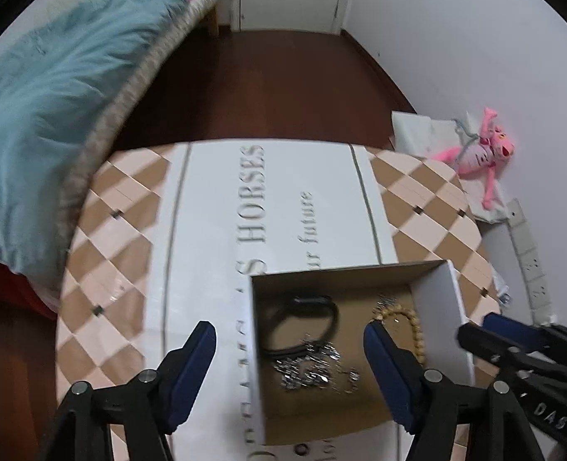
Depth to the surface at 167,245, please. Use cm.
Around 25.5 centimeters.
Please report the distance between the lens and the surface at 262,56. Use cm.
Around 138.6 centimeters.
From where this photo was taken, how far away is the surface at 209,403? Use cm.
Around 18.4 centimeters.
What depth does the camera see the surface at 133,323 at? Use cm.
Around 21.1 centimeters.
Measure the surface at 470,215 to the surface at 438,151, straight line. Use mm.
Around 568 millimeters.
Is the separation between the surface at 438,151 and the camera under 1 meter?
Yes.
